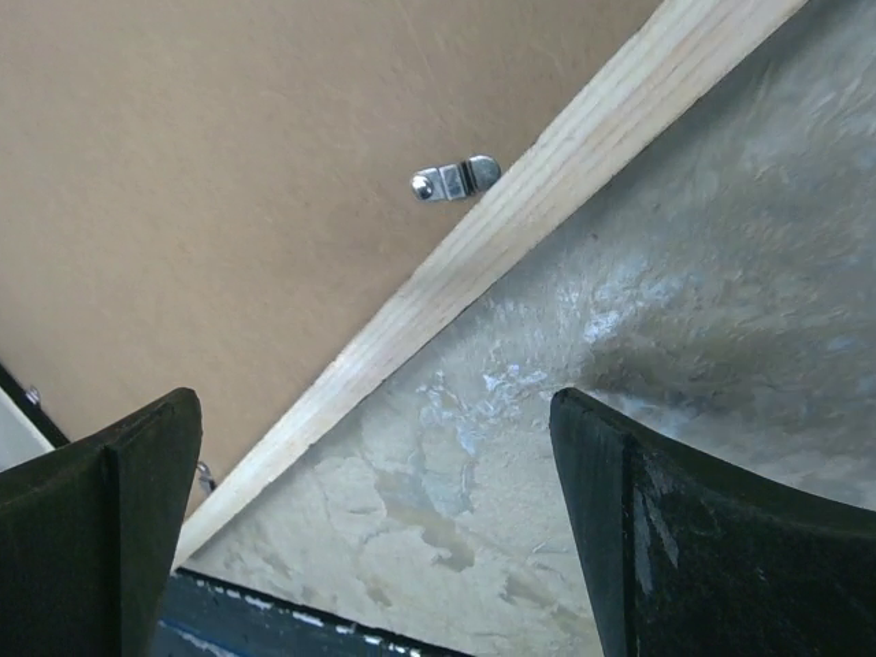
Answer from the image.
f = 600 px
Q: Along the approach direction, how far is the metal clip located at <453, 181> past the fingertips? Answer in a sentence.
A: The forward offset of the metal clip located at <453, 181> from the gripper's fingertips along the gripper's axis is 39 millimeters.
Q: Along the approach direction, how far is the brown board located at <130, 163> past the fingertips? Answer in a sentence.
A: The forward offset of the brown board located at <130, 163> from the gripper's fingertips along the gripper's axis is 94 millimeters.
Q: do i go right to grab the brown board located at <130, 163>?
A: no
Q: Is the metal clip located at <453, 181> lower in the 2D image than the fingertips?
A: No.
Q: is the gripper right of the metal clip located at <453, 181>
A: no
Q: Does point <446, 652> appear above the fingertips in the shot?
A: No.
